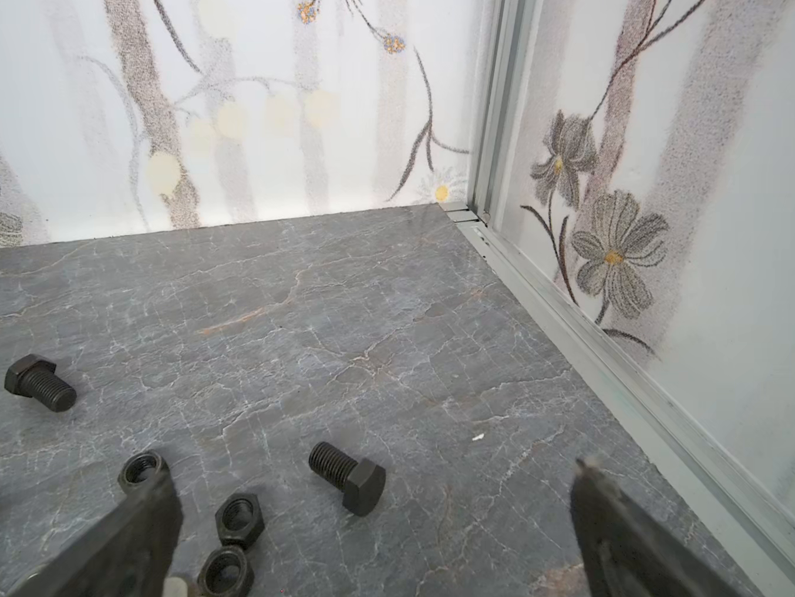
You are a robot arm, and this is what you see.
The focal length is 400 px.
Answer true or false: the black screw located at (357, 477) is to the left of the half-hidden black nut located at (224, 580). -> false
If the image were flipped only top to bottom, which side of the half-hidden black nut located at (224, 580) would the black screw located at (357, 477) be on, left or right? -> right
